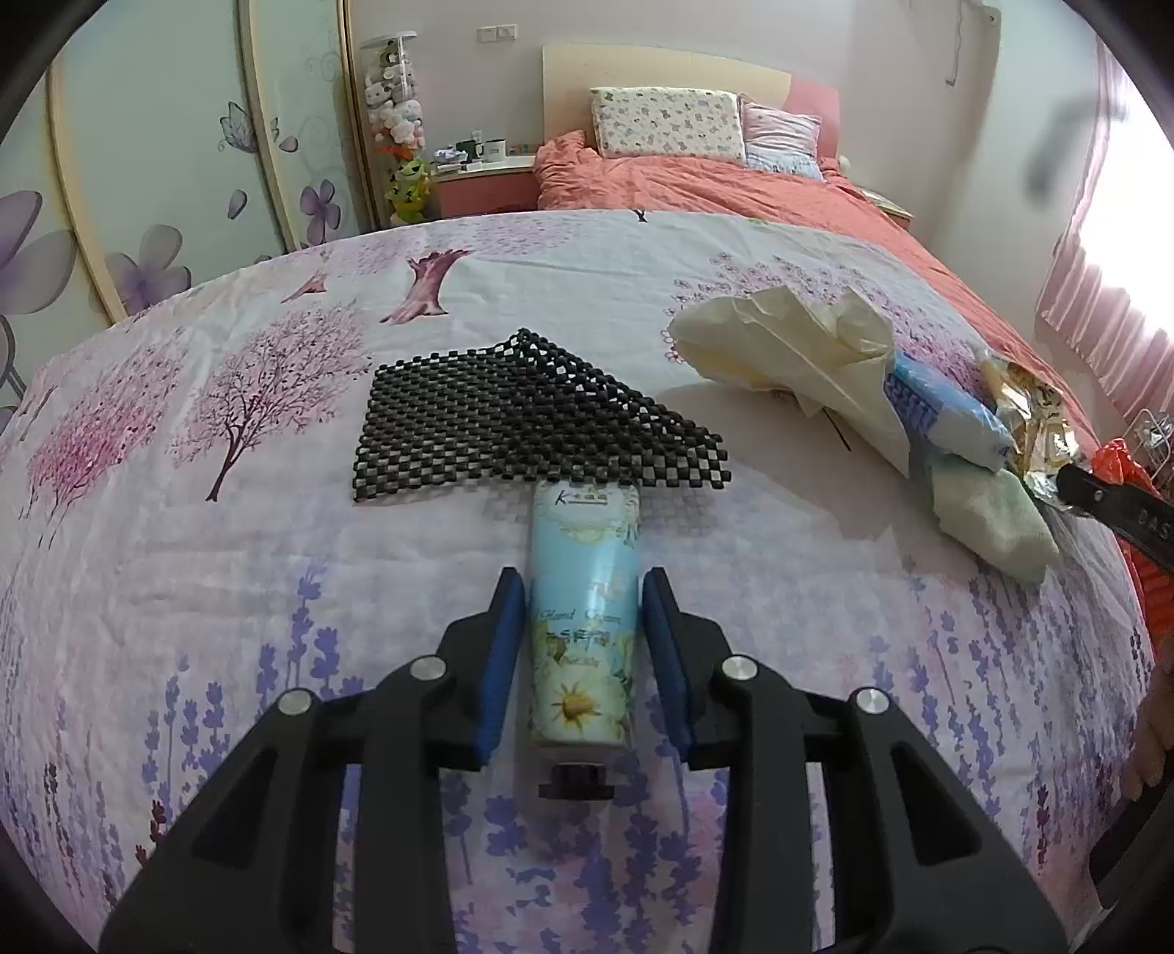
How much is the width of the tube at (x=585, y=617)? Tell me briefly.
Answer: The real width of the tube at (x=585, y=617) is roughly 2.6 cm.
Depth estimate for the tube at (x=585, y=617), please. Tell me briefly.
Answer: The range from the camera to the tube at (x=585, y=617) is 10.7 cm.
